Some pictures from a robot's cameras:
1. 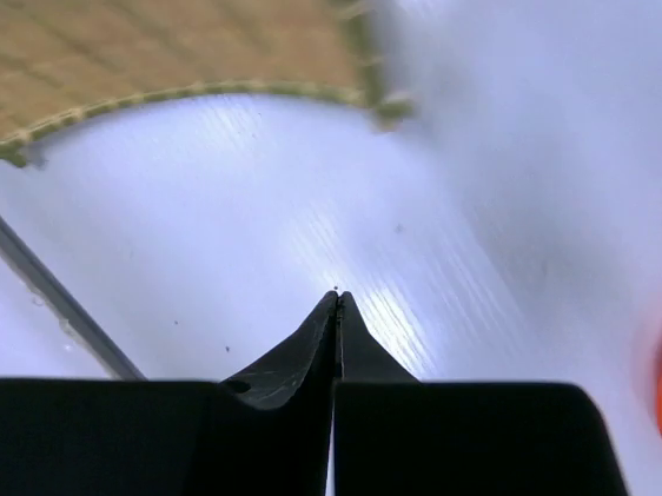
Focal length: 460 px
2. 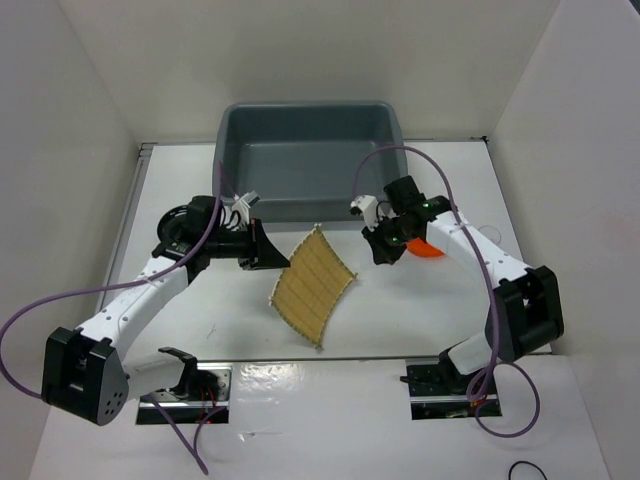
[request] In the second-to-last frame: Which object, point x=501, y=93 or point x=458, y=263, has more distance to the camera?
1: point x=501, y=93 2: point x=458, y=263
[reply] 2
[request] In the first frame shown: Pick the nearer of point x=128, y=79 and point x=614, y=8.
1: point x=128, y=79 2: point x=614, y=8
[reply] 2
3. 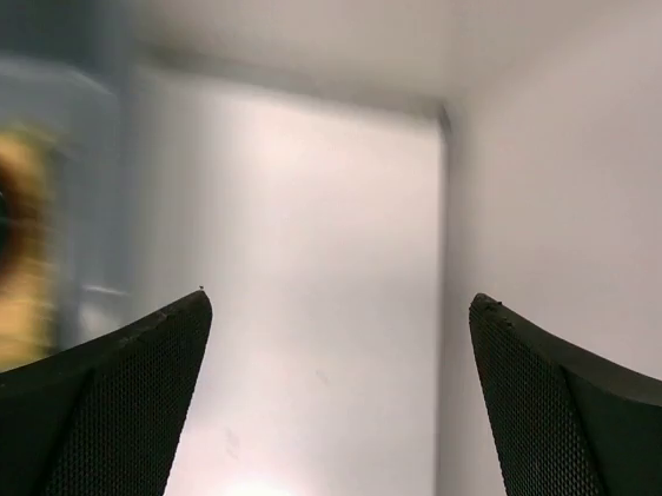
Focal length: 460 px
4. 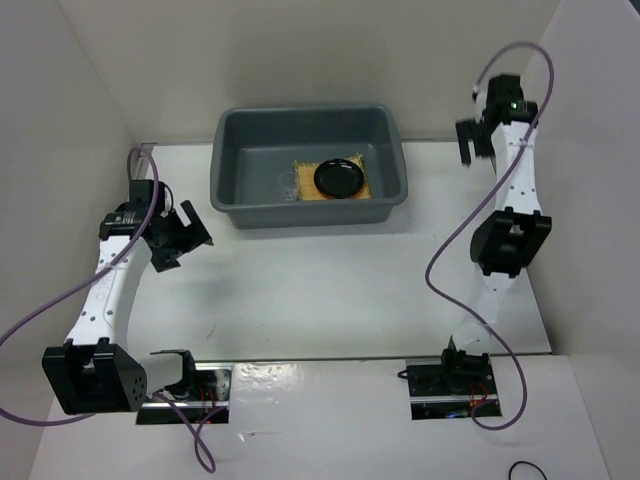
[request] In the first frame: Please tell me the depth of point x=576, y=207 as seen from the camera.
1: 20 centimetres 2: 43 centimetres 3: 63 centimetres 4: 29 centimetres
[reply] 1
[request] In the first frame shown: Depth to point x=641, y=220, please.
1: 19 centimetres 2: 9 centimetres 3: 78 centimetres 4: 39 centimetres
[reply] 1
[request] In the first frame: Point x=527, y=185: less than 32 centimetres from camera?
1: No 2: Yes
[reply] 2
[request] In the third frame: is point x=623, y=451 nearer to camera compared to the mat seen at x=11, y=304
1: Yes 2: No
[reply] 1
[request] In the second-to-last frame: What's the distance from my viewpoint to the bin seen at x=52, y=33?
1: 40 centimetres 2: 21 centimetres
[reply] 1
